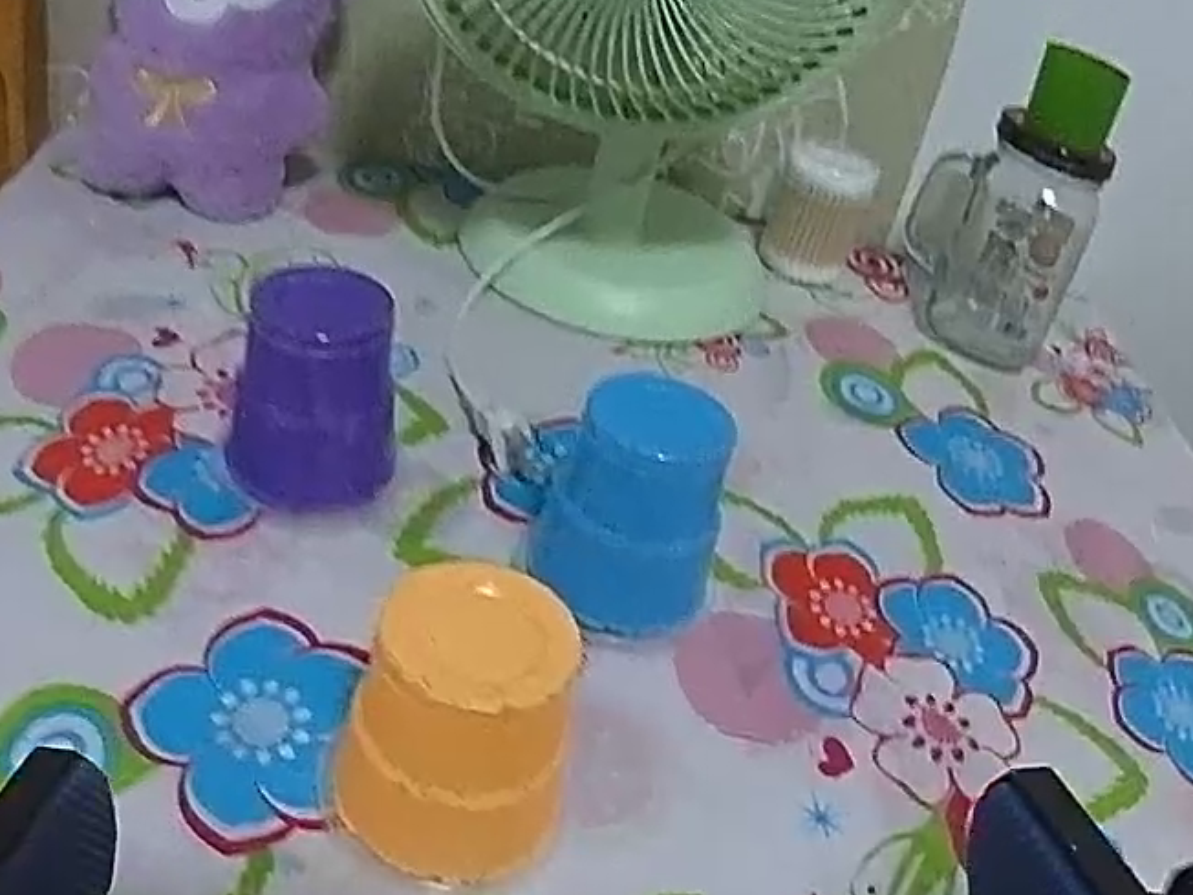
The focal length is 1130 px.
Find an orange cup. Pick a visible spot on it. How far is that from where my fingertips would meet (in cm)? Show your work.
Where the fingertips would meet: pixel (529, 742), depth ≈ 13.1 cm
Orange cup: pixel (454, 720), depth ≈ 27.1 cm
Forward = object depth - fingertip depth = 27.1 - 13.1 = 14.0 cm
Right of the fingertips ≈ -1.9 cm
Down from the fingertips ≈ 3.2 cm
Total distance = √(forward² + right² + down²) = √(14.0² + (-1.9)² + 3.2²) = 14.5 cm
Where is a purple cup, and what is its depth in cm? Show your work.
Pixel: (311, 387)
Edge pixels: (310, 264), (310, 513)
Size in pixels = 513 - 264 = 249 px
Physical size ≈ 9.3 cm
Depth = focal length · physical size / size in pixels = 1130 · 9.3 / 249 = 42.2 cm
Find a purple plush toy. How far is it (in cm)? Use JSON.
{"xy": [207, 15], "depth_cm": 54.0}
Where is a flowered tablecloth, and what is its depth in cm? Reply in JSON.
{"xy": [979, 636], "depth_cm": 43.8}
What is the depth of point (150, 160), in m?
0.577
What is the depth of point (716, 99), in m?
0.482
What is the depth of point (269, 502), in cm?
41.8
